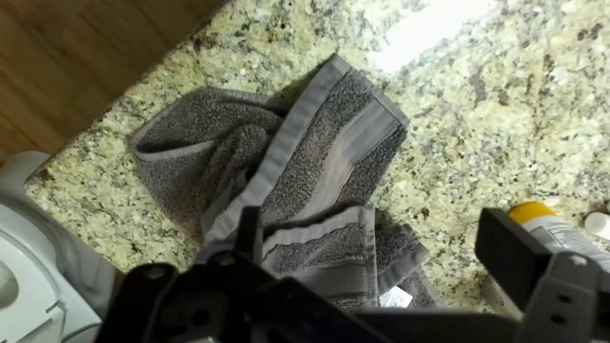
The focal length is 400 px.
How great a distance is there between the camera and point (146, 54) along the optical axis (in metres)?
1.21

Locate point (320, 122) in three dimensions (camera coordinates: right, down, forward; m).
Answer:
(0.013, -0.041, 0.335)

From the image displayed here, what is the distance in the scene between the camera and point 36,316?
103.3 centimetres

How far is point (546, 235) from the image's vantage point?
382 millimetres

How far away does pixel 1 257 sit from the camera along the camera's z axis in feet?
3.11

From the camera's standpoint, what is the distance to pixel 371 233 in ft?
1.21

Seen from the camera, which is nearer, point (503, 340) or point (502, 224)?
point (503, 340)

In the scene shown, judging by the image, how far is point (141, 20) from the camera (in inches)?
45.95

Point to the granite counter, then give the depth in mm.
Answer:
[466,101], 373 mm

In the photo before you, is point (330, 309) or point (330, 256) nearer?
point (330, 309)

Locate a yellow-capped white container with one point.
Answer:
[548, 226]

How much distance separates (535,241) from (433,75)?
0.26 meters

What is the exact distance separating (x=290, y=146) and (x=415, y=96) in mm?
132

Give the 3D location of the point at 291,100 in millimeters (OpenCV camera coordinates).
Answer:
(-12, -65, 365)

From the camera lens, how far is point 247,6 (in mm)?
328

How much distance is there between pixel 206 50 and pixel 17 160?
1262 mm

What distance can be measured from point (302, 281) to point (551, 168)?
27.6 cm

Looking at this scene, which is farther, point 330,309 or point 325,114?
point 325,114

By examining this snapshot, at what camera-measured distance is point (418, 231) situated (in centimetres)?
43.8

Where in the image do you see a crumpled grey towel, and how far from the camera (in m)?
(321, 155), 0.342 m
